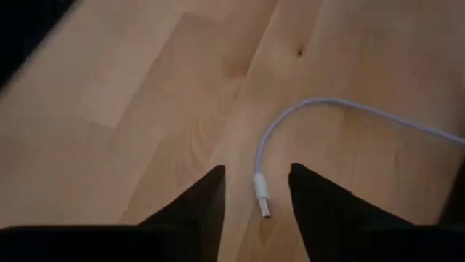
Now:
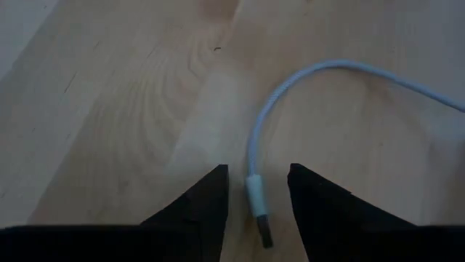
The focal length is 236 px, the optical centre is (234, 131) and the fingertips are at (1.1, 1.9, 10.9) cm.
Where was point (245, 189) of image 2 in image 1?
[255, 183]
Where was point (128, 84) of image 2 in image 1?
[182, 124]
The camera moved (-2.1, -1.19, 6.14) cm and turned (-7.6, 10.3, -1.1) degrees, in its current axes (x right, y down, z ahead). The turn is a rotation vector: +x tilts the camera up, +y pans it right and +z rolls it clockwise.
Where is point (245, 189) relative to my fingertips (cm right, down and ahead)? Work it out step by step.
In image 1: (255, 183)
Lens distortion: small
With the camera's turn undone = (255, 183) rotated by (7.6, -10.3, 1.1) degrees = (212, 151)
Disparity in y = 151 - 189 = -38 px
Pixels from centre = 151 - 131 = 20 px
Depth = (focal length * move down - pixels from centre * move ahead) / disparity = (236 * (-1.19) - 20 * 6.14) / (-38) = (-280.84 - 122.8) / (-38) = -403.64 / (-38) = 10.6 cm
Right of the camera = (x - centre x) * depth / focal length = (245 - 234) * 10.6 / 236 = 0.5 cm
Down from the camera = (y - centre y) * depth / focal length = (189 - 131) * 10.6 / 236 = 2.6 cm
Offset = (right, down, depth) - fingertips = (0.5, 2.6, 10.6) - (1.1, 1.9, 10.9) = (-0.6, 0.7, -0.3) cm
Would the fingertips close on that exact spot? yes
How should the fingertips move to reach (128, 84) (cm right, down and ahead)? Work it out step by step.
In image 1: (182, 124)
Lens distortion: small
With the camera's turn undone = (182, 124) rotated by (7.6, -10.3, 1.1) degrees = (134, 89)
Disparity in x = 134 - 128 = 6 px, too small to triangulate
Depth by eye: about 11.3 cm
Right of the camera = (x - centre x) * depth / focal length = (128 - 234) * 11.3 / 236 = -5.1 cm
Down from the camera = (y - centre y) * depth / focal length = (84 - 131) * 11.3 / 236 = -2.3 cm
Offset = (right, down, depth) - fingertips = (-5.1, -2.3, 11.3) - (1.1, 1.9, 10.9) = (-6.2, -4.2, 0.4) cm
Would the fingertips close on that exact spot? no
